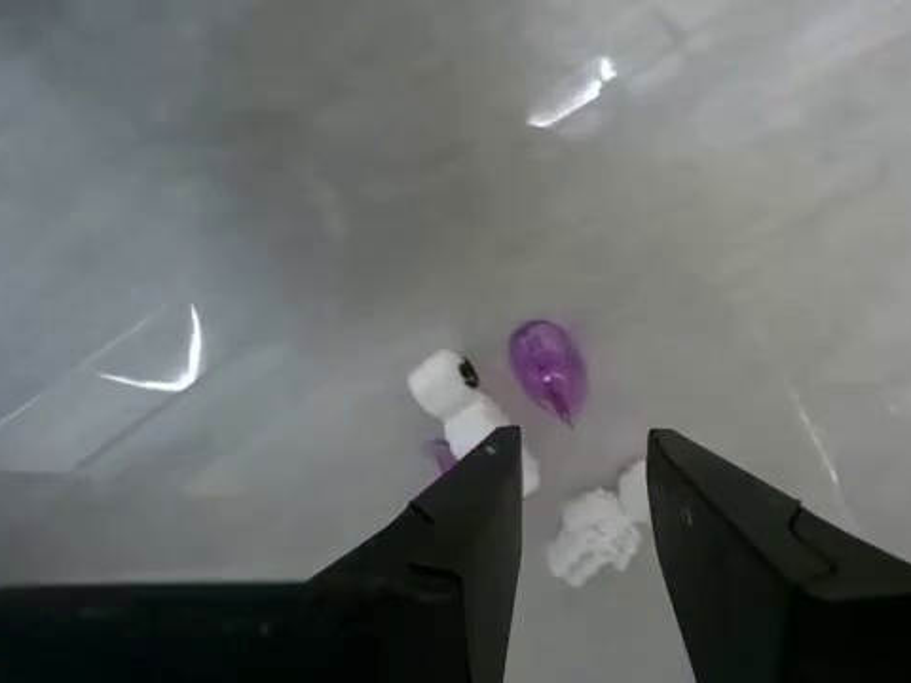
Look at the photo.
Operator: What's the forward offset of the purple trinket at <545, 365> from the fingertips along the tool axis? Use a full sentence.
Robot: The approach-axis offset between the TCP and the purple trinket at <545, 365> is 3cm.
